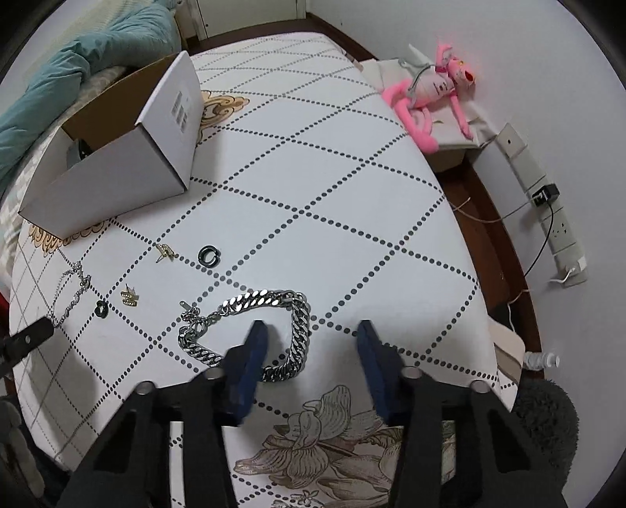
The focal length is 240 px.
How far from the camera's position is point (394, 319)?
0.129m

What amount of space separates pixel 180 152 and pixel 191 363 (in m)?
0.142

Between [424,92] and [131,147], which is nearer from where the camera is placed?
[131,147]

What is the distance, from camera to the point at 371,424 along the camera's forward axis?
4.39 inches

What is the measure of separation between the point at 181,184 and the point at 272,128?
86mm

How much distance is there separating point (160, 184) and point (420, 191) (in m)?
0.184

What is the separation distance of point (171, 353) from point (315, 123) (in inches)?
7.91

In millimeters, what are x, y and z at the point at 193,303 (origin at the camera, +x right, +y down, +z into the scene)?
(-72, 23, 133)

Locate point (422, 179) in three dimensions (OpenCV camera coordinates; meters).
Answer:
(0.082, -0.064, 0.156)

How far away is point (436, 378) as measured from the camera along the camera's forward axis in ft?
0.385

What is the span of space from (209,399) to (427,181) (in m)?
0.183

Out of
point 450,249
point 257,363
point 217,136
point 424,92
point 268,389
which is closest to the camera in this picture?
point 257,363

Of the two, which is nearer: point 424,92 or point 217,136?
point 217,136

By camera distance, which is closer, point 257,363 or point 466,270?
point 257,363

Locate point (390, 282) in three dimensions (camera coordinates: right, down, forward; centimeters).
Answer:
(4.6, 1.0, 13.5)

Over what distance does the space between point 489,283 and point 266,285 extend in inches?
27.99

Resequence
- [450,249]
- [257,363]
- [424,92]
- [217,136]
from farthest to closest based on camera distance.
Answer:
[424,92]
[217,136]
[450,249]
[257,363]

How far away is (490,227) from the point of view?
0.599 m

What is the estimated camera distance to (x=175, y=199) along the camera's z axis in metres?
0.156

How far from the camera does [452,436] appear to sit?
0.104 metres

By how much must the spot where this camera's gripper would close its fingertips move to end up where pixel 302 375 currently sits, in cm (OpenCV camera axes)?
(-0.6, 2.3, -0.8)

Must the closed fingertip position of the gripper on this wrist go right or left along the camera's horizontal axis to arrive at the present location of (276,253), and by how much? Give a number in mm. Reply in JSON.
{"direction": "left", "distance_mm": 22}

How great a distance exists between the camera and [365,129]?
172 millimetres

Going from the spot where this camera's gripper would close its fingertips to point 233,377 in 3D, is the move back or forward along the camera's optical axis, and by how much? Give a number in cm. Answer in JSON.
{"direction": "back", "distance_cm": 5.4}

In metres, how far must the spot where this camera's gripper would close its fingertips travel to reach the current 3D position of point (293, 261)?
0.042

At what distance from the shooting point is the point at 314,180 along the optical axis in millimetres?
157

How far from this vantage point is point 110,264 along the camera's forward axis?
0.465ft
